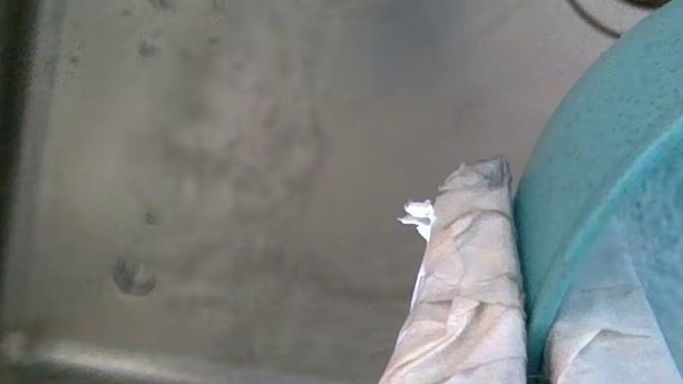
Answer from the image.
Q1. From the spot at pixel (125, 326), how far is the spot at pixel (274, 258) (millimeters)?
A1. approximately 73 mm

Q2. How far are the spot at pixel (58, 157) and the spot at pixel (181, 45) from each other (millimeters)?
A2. approximately 69 mm

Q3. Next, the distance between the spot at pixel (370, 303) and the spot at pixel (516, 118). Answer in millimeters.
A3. approximately 112 mm

